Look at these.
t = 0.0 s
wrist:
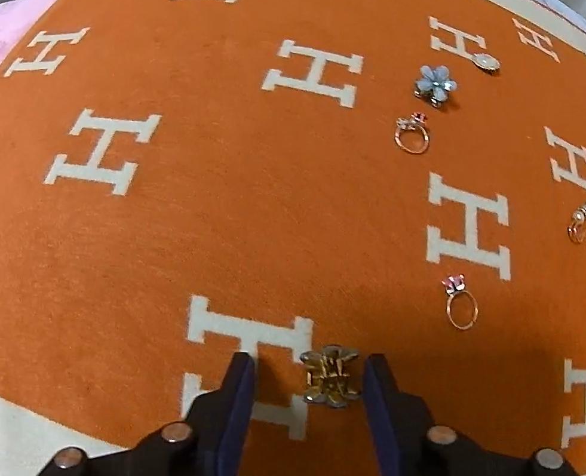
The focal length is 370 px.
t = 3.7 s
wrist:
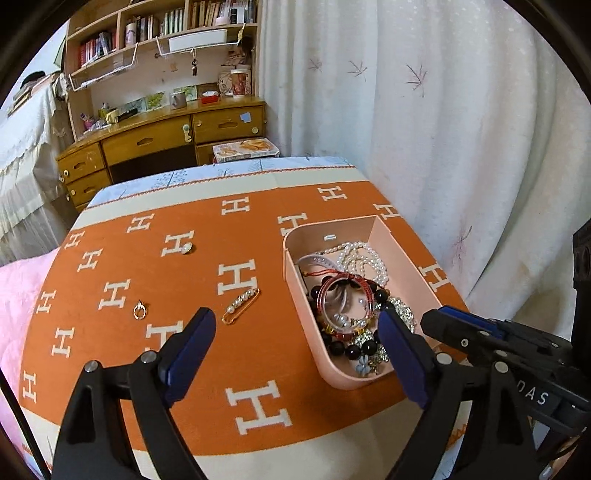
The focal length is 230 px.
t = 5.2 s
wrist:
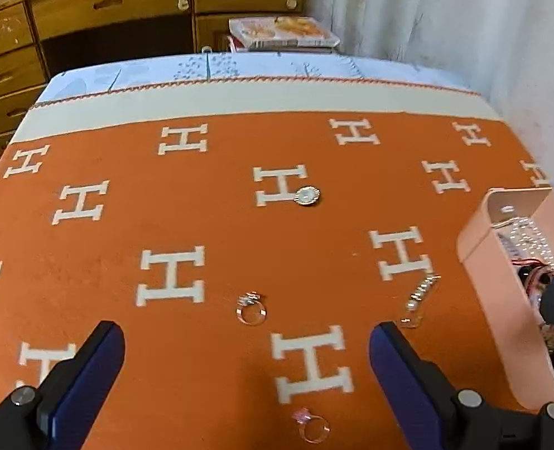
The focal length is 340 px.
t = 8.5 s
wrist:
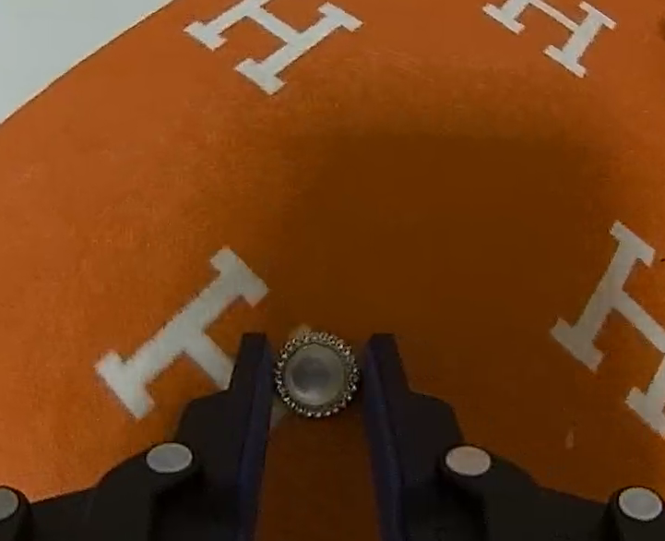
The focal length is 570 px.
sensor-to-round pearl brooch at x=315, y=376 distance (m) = 0.128
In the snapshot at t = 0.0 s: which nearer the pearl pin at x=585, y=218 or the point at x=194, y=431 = point at x=194, y=431
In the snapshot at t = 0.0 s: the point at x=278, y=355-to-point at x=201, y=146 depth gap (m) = 0.028
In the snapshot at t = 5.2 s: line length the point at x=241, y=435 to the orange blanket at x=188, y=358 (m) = 0.057
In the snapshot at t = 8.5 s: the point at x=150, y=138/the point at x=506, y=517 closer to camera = point at x=506, y=517
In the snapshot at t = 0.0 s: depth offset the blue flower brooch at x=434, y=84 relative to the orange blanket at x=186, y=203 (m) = 0.028
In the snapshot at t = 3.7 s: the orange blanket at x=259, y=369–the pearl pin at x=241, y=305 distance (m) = 0.073
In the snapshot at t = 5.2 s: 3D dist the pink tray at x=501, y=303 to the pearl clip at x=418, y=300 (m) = 0.067
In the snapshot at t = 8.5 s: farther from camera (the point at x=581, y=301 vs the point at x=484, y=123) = point at x=484, y=123
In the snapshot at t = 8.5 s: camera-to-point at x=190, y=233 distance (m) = 0.143
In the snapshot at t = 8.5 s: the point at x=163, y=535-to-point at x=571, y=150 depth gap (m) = 0.096
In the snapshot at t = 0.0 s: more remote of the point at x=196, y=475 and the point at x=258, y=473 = point at x=258, y=473
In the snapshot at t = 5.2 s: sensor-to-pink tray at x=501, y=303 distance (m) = 0.209
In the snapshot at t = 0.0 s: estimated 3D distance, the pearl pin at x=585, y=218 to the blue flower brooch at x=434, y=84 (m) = 0.118
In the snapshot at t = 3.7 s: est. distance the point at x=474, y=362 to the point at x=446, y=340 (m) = 0.028
